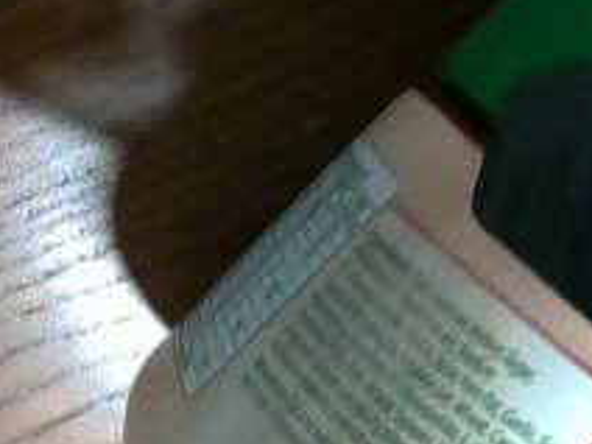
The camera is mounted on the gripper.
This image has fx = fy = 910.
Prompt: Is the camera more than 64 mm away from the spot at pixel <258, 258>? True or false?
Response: True

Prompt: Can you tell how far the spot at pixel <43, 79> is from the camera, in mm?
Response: 126 mm

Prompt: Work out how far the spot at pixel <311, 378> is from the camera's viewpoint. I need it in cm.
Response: 10.0 cm

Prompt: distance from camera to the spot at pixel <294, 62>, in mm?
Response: 134 mm

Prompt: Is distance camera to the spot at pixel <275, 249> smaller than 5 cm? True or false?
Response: False

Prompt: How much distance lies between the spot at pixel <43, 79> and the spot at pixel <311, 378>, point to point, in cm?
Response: 5.9 cm

